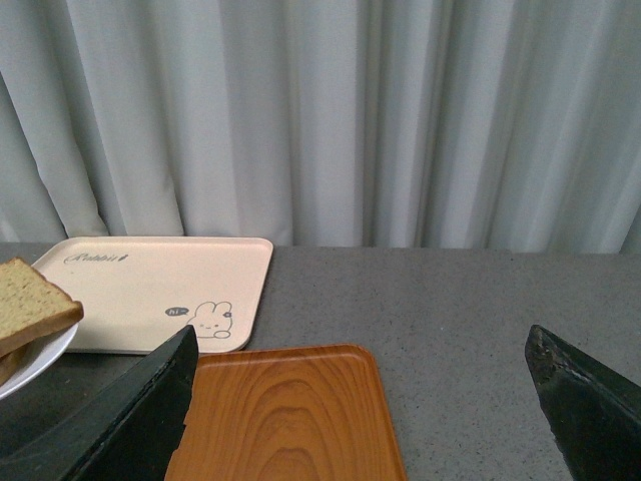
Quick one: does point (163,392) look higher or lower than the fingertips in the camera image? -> lower
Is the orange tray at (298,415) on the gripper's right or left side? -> left
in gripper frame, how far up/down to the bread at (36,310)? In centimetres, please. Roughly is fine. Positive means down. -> 16
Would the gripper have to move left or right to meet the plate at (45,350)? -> left
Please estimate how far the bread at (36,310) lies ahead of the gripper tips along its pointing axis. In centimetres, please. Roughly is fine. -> 20
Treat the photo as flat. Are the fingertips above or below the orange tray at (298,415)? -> above
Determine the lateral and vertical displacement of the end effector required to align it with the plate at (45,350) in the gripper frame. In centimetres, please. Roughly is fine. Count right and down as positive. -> -25, 18
